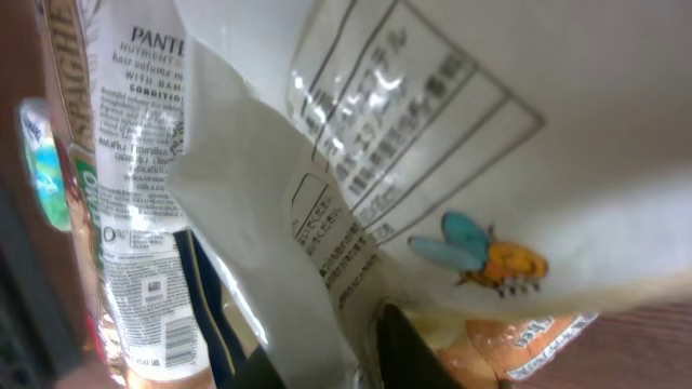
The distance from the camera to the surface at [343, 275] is 9.2 cm.
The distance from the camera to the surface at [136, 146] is 10.9 cm.
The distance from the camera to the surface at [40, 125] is 19.7 cm.
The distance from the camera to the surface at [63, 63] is 12.3 cm.
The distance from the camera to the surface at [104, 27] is 9.6 cm.
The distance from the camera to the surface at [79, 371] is 44.3 cm.
